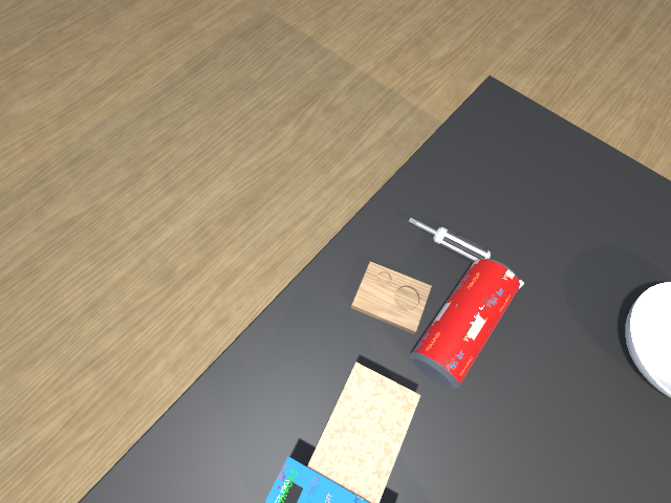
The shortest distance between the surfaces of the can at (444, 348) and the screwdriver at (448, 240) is 0.5 cm.
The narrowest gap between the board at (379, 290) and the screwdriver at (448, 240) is 5.2 cm.
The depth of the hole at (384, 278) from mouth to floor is 0.3 cm.
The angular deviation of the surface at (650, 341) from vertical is 90°.
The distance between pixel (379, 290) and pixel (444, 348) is 9.6 cm.
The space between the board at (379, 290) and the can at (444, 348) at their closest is 1.0 cm.
